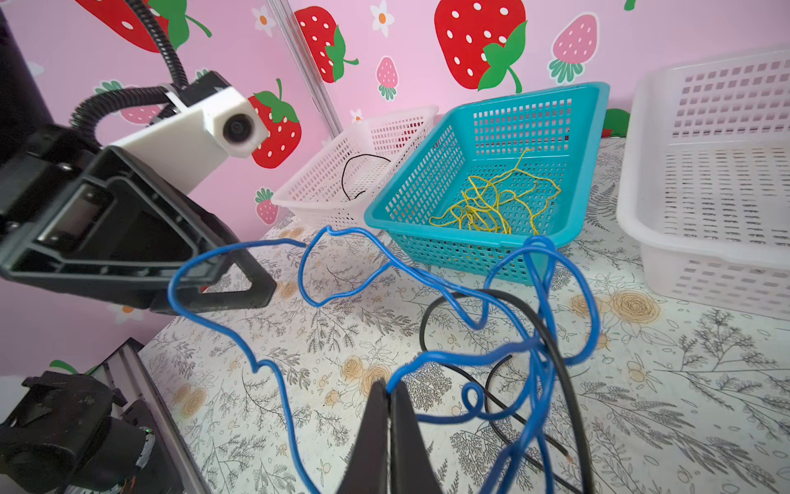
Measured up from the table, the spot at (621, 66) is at 9.5 cm.
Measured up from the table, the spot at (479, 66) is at 14.2 cm.
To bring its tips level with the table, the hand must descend 21.2 cm.
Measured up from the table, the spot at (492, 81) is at 11.0 cm.
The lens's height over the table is 30.4 cm.
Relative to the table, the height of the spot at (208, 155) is 27.4 cm.
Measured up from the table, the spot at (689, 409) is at 0.0 cm.
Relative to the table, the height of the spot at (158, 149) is 29.1 cm.
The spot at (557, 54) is 13.2 cm above the table.
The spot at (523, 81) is 9.9 cm above the table.
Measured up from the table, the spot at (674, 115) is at 4.6 cm.
